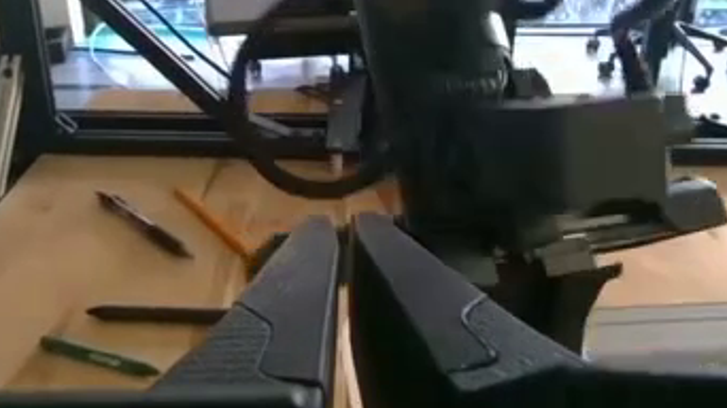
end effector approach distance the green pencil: 27.7 centimeters
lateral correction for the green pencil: left
